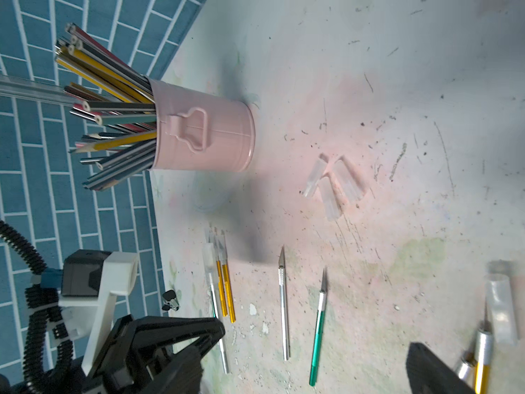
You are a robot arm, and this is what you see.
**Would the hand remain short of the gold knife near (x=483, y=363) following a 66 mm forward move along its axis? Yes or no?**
No

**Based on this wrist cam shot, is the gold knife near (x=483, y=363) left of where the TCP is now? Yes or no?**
No

